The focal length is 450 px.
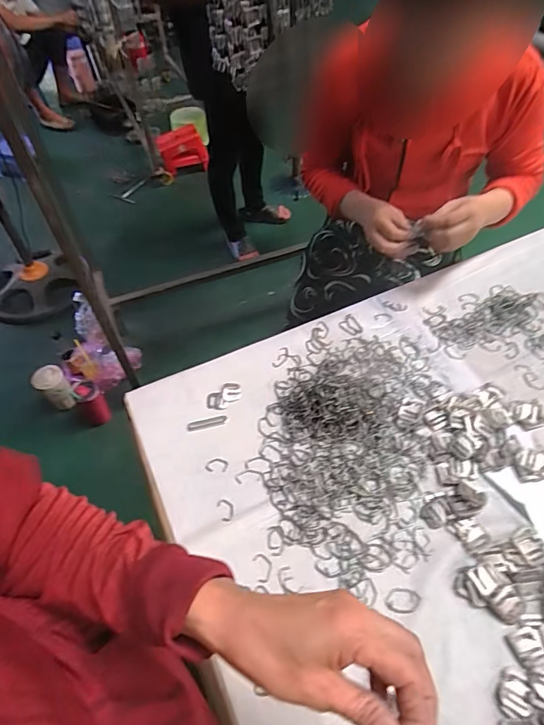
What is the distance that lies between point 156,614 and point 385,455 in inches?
16.34

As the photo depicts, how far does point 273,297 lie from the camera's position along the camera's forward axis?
1949 mm

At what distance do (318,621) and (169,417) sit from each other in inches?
18.15

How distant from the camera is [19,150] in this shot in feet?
2.92

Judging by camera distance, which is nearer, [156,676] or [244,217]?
[156,676]

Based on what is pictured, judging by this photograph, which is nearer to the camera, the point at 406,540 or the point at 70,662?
the point at 70,662

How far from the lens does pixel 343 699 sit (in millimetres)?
239

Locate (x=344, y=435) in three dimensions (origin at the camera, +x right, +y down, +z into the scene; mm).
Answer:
(101, 102, 623)

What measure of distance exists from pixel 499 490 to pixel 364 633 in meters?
0.42

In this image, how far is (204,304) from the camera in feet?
6.45

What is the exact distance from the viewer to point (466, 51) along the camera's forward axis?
2.175ft

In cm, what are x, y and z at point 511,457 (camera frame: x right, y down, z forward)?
(32.4, 12.9, 60.4)

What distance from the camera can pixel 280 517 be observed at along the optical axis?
22.31 inches

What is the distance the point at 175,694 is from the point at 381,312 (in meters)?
0.62

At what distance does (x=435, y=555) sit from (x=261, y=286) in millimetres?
1518

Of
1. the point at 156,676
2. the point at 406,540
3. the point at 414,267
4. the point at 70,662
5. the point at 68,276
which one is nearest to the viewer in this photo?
the point at 70,662

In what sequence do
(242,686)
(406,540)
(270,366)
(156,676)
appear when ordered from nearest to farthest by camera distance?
(156,676), (242,686), (406,540), (270,366)

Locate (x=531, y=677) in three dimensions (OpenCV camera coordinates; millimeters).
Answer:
(264, 321, 454)

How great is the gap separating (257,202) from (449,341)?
179.1cm

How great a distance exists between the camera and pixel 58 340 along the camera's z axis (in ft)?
5.43

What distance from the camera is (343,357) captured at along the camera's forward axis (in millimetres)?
724

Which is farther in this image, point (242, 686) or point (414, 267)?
point (414, 267)

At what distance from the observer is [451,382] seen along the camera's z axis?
689 mm
